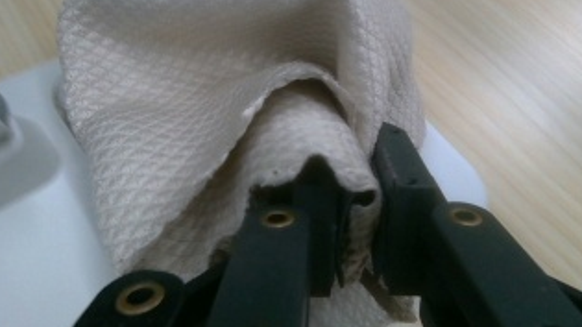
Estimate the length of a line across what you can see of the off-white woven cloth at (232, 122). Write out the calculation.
True size ~ 7.1 cm
Edges: (63, 92), (372, 147)
Apparent size = sqrt((372 - 63)**2 + (147 - 92)**2) = 314 px
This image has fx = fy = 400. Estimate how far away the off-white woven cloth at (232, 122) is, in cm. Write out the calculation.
Depth = focal length * true size / apparent size = 400 * 7.1 / 314 = 9.0 cm
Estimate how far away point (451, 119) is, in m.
0.17
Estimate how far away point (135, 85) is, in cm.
9.3
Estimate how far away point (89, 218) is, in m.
0.10
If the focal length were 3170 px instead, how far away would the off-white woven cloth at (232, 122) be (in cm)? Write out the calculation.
Depth = focal length * true size / apparent size = 3170 * 7.1 / 314 = 71.7 cm
